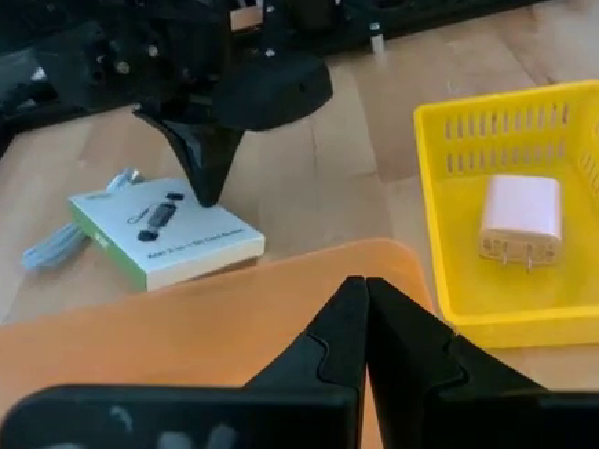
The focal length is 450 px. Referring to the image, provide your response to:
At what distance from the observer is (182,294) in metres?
0.22

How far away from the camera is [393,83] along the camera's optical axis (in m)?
0.40

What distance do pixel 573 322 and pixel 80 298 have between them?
30.6cm

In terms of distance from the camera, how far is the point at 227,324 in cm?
23.2

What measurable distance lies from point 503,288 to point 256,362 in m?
0.14

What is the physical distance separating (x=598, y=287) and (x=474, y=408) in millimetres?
227

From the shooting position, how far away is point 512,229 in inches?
9.15

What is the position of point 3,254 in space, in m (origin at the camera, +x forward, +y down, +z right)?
(0.380, 0.024, -0.244)

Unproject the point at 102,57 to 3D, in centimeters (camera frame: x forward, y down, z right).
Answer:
(23.0, -8.5, -9.9)

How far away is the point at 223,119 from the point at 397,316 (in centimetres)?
19.8

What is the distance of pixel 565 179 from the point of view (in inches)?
10.83

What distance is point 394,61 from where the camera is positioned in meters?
0.42

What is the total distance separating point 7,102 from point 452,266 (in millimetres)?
533

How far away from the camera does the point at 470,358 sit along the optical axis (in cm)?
6.5

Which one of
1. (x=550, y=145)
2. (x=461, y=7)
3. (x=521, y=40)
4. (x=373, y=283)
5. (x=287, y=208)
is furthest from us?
(x=461, y=7)

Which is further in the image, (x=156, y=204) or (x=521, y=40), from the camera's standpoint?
(x=521, y=40)

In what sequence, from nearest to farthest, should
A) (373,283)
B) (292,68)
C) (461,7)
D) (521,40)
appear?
1. (373,283)
2. (292,68)
3. (521,40)
4. (461,7)

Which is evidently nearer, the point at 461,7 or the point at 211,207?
the point at 211,207

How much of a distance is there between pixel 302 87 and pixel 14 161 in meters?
0.38

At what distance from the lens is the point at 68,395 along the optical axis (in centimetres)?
3.7

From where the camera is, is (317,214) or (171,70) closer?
(171,70)

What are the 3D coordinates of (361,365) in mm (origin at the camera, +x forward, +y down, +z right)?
(64, 20, 9)

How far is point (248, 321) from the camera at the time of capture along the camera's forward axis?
0.758 feet
